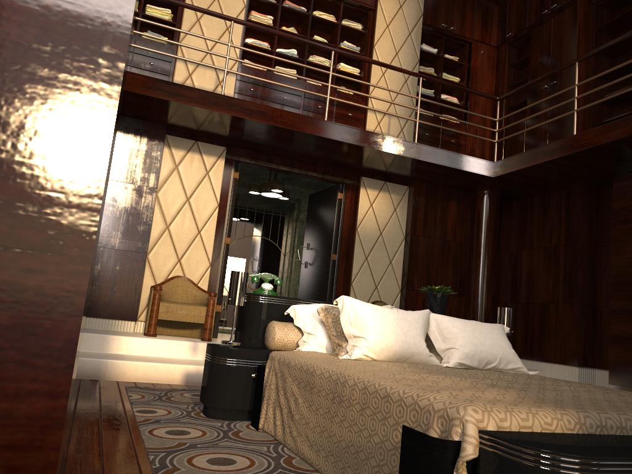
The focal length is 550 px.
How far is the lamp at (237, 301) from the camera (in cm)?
291.9
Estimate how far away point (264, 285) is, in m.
3.183
